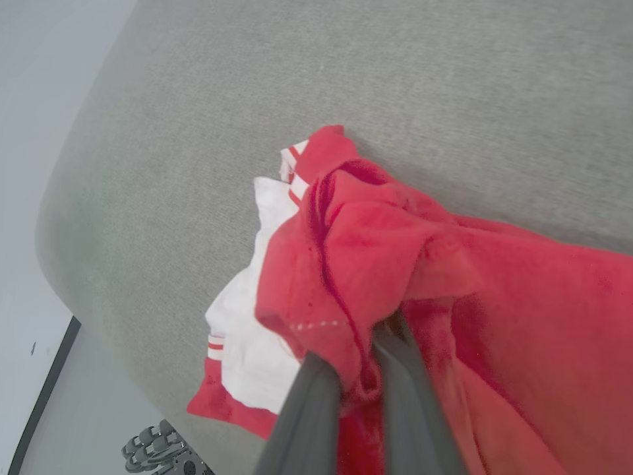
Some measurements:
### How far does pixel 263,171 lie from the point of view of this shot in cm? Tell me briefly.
Looks like 24.1 cm.

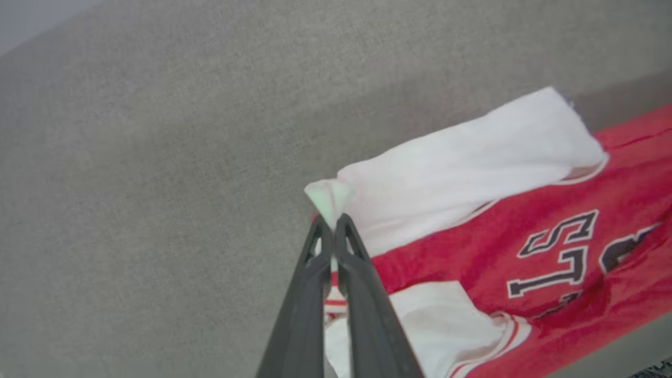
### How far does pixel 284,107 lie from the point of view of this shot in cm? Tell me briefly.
Looks like 19.9 cm.

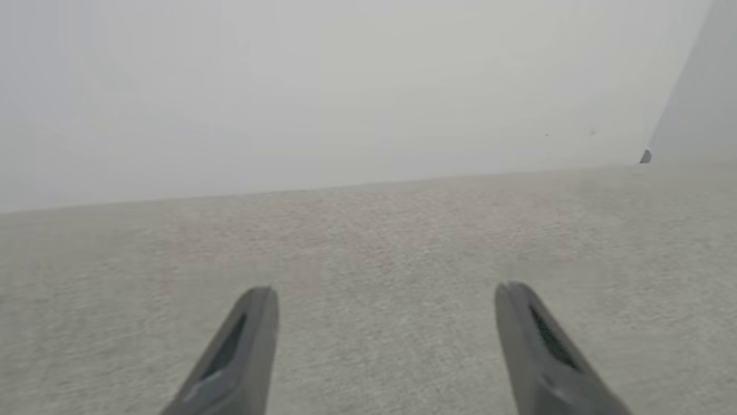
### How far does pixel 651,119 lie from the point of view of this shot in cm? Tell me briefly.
Looks like 66.4 cm.

